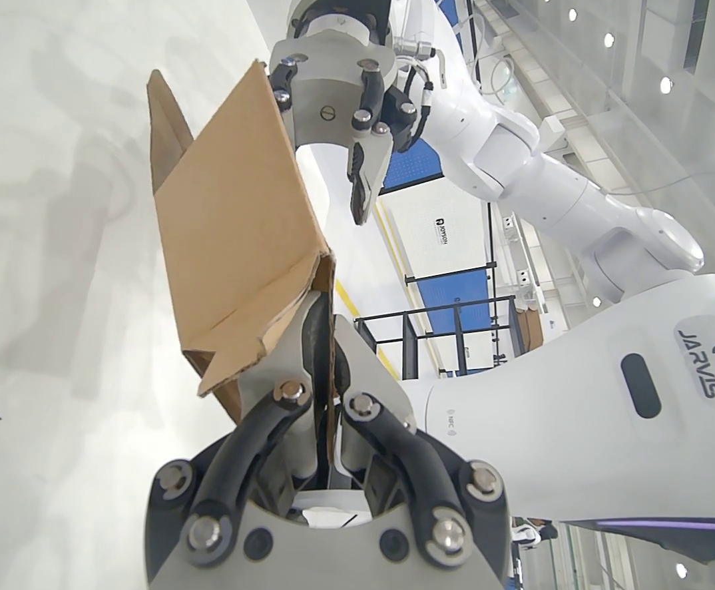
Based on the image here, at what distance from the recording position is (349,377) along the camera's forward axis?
0.317 ft

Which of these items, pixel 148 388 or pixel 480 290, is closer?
pixel 148 388

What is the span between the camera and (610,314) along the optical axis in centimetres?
40.2

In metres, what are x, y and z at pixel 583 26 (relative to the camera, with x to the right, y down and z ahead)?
(3.077, -3.643, 4.447)

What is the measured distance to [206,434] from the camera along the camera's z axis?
27.4cm

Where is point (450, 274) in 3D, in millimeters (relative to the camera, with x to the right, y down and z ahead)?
(1083, -233, 3853)

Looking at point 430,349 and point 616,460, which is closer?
point 616,460

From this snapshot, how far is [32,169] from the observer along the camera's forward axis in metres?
0.178

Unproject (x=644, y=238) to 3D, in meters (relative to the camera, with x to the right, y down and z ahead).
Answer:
(0.395, -0.079, 0.454)

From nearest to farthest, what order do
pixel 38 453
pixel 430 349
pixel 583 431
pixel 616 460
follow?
pixel 38 453
pixel 616 460
pixel 583 431
pixel 430 349

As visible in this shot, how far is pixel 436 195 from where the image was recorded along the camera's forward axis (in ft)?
11.486

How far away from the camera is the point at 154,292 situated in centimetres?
25.1

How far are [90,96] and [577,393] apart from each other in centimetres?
54.9

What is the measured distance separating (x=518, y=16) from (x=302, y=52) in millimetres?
7274

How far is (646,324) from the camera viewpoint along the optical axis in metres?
0.352

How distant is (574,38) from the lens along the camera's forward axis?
4.704 meters

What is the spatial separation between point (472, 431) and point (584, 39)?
20.547 ft

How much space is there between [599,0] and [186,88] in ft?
19.598

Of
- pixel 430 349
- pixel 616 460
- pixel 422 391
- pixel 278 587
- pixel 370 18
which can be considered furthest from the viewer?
pixel 430 349

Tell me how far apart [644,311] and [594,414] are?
12.9cm

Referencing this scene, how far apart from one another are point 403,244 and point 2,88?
3.812m

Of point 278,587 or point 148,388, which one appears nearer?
point 278,587

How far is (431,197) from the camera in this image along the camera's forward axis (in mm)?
3525
